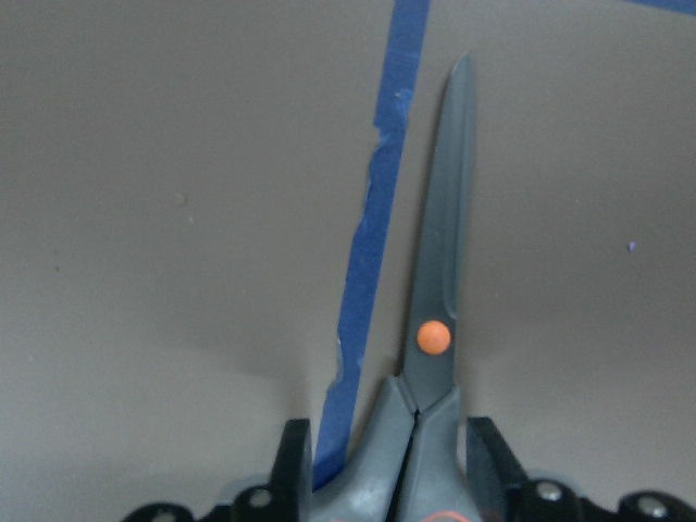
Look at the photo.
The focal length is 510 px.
Considering the location of the blade at column 436, row 280, what displacement along the camera's left/right, up/down and forward/back would the orange pivot screw at column 433, row 337 need to reach it? Use inches.
Answer: 0.0 inches right, 0.7 inches up and 0.0 inches back
with the blade as reference, is the scissors up or down in the image
Answer: down
Would the blade be narrow enough to fit between fingers spread 1 inch apart?
Answer: yes
